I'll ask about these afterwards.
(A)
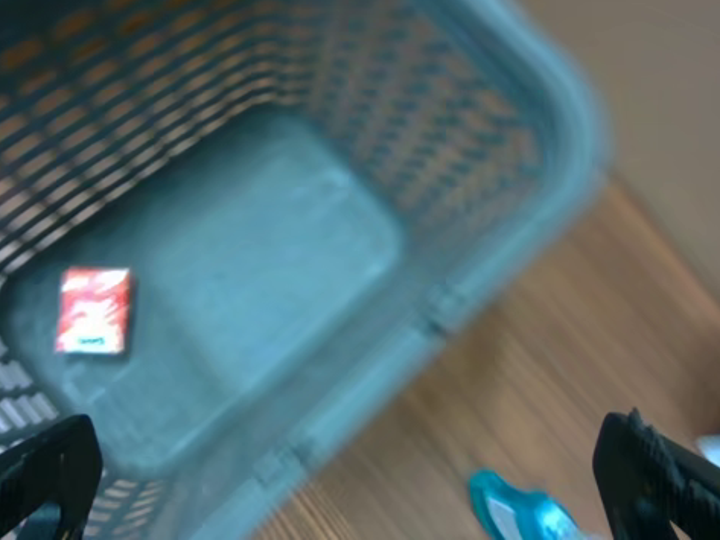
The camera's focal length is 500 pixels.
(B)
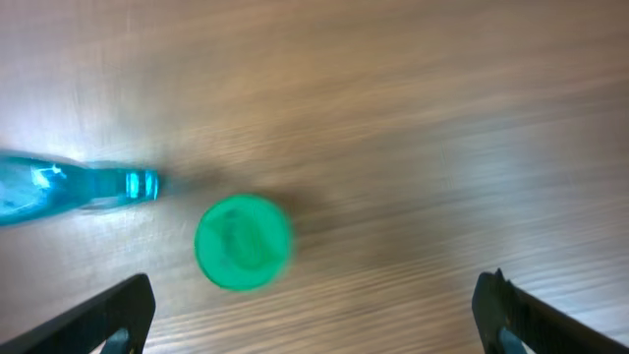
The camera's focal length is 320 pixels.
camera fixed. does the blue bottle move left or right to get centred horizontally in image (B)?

Right

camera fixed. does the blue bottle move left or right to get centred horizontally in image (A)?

Left

